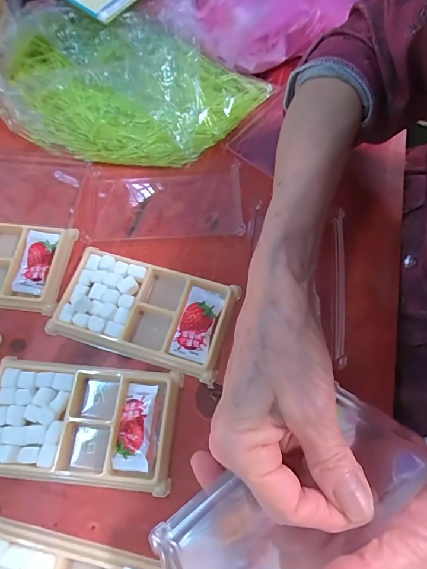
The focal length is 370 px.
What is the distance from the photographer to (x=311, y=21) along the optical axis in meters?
0.381

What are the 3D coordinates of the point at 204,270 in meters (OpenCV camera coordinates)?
(-0.008, -0.012, 0.313)

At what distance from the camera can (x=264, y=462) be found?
162mm

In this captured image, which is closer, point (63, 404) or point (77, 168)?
point (63, 404)

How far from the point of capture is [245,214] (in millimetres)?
327

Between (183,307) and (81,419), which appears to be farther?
(183,307)

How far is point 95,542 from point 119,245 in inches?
8.52

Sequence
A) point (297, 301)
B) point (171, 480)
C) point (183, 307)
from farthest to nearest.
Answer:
point (183, 307) > point (171, 480) > point (297, 301)

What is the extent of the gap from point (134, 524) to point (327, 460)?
0.147 m

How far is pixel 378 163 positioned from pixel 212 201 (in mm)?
162

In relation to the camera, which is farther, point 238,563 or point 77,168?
point 77,168

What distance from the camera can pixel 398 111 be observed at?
0.890ft

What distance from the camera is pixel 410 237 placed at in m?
0.331

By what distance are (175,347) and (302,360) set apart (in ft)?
0.437

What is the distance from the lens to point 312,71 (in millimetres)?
259

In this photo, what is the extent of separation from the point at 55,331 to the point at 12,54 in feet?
1.008

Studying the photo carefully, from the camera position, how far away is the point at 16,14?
36.4cm

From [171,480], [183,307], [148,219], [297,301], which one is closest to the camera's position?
[297,301]

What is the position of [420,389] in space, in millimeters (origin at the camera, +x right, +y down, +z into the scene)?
(181, 92, 324)

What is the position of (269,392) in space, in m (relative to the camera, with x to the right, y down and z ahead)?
(0.025, 0.048, 0.164)

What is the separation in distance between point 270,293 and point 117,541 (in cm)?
19.2

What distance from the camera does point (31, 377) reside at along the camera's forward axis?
267 mm

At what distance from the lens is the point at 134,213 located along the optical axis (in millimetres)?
336
